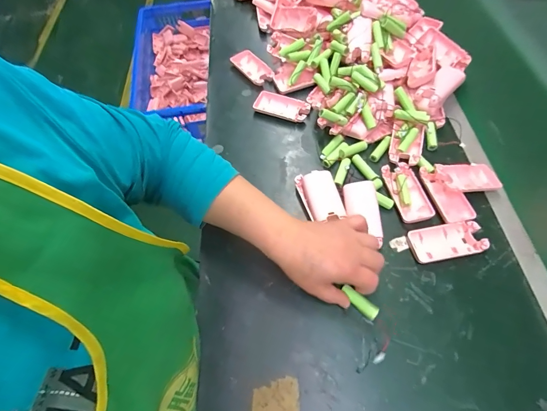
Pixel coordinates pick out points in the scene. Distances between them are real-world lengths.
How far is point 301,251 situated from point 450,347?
8.19 inches

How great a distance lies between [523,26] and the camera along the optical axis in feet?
2.388

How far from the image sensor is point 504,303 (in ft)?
1.249

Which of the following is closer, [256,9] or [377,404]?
[377,404]

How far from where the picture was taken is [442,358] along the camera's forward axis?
0.354 m

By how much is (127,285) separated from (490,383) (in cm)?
38.5

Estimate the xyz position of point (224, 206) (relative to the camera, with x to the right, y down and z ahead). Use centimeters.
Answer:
(-5.9, 0.2, 37.8)

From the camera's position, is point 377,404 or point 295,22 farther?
point 295,22

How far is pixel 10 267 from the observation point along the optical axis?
0.178 m

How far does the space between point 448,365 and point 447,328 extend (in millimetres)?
41

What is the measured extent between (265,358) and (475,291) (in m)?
0.272

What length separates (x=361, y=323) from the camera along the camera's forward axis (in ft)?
1.233

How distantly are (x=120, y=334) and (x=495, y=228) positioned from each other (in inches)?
18.14

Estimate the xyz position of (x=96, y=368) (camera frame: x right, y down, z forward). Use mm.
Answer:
(-119, 110, 213)

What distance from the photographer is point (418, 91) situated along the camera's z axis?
51.1cm

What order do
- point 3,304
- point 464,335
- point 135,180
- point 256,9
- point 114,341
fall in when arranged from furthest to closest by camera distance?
1. point 256,9
2. point 464,335
3. point 135,180
4. point 114,341
5. point 3,304

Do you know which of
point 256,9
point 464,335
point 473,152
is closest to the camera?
point 464,335

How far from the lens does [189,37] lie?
4.828 ft

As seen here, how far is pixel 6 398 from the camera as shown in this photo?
0.181 metres

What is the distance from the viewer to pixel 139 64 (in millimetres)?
1302

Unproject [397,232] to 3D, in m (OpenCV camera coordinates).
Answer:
(0.171, 0.037, 0.432)

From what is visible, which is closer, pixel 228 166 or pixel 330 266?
pixel 330 266

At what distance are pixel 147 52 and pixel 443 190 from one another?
1.353 metres
